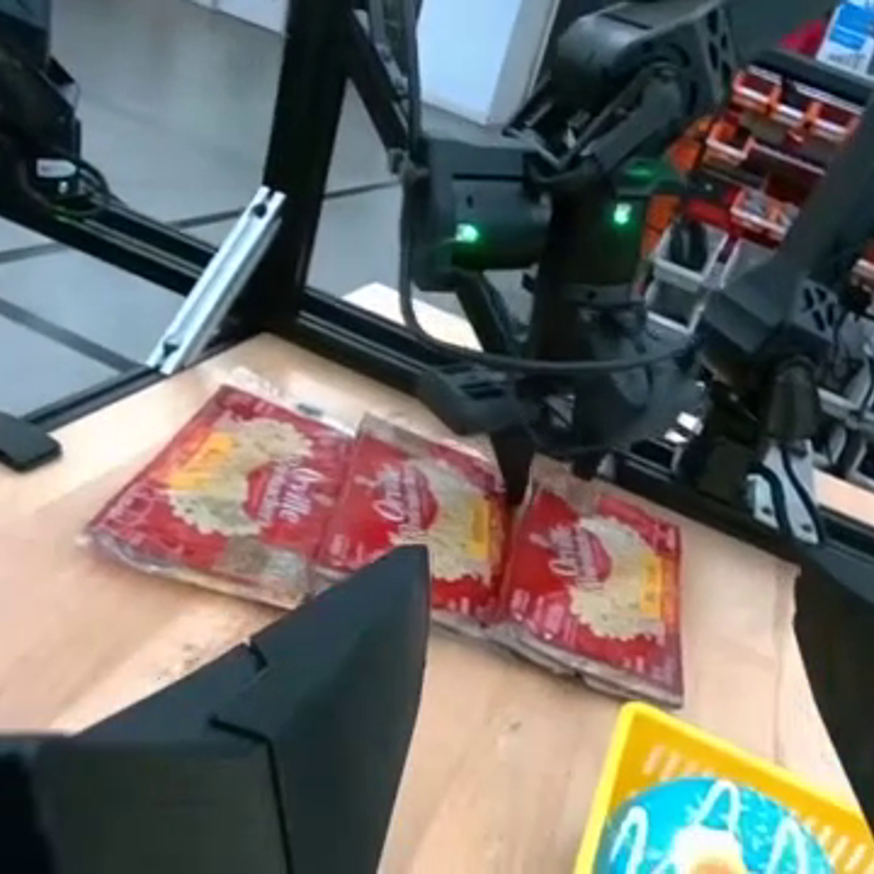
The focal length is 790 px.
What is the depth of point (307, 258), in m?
0.57
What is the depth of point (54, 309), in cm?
212.3
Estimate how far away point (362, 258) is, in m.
2.92
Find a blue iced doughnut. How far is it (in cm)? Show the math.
Pixel: (700, 824)
Edges: (605, 825), (802, 825)
Size in the image = 802 - 605 = 197 px
Real size ≈ 6.7 cm
Distance = focal length * real size / size in the image = 790 * 6.7 / 197 = 26.9 cm
